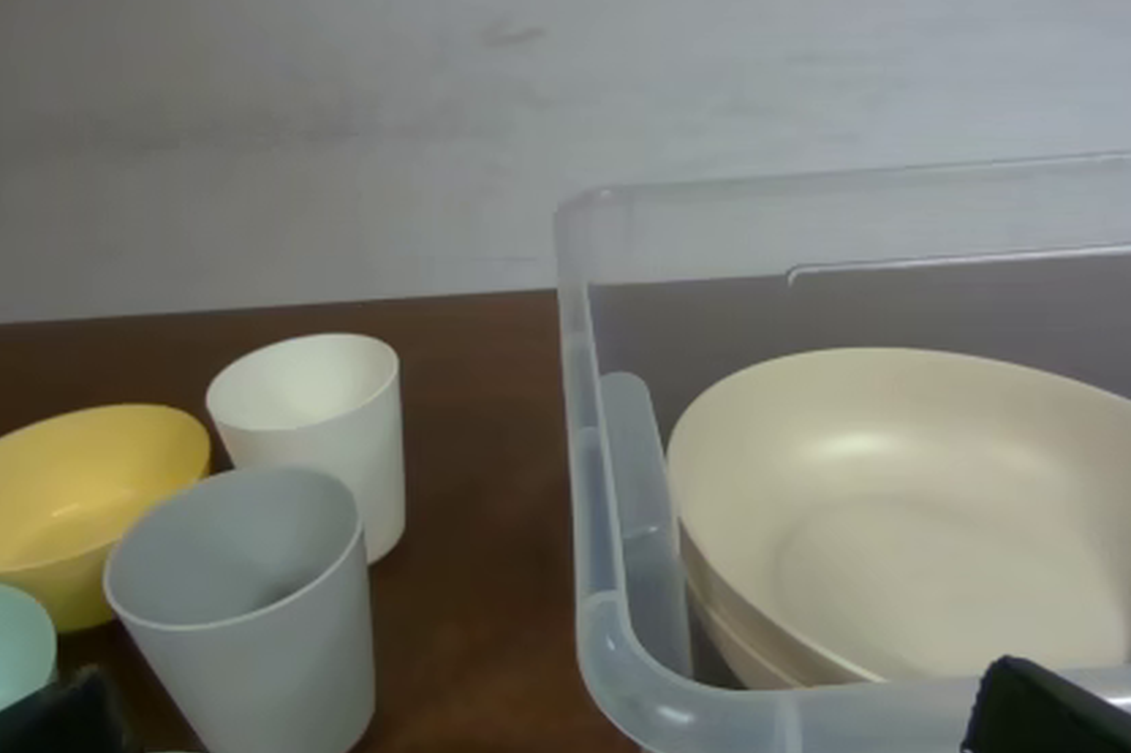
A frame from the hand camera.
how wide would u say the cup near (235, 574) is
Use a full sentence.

Edge to edge, the cup near (235, 574) spans 2.6 inches.

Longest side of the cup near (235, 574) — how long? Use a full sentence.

Judging from the image, the cup near (235, 574) is about 3.9 inches long.

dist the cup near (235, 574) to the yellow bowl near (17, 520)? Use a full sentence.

Measured point to point, the cup near (235, 574) and the yellow bowl near (17, 520) are 6.6 inches apart.

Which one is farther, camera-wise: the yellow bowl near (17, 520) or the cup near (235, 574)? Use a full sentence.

Of the two, the yellow bowl near (17, 520) and the cup near (235, 574), the farther is the yellow bowl.

